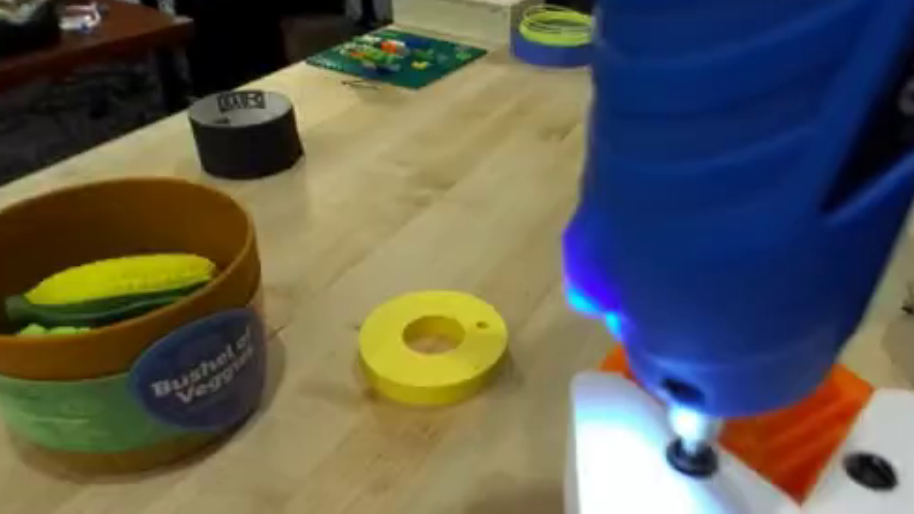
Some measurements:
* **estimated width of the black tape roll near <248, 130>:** 0.085 m
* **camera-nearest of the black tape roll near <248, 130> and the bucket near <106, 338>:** The bucket
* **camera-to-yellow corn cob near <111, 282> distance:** 0.344 m
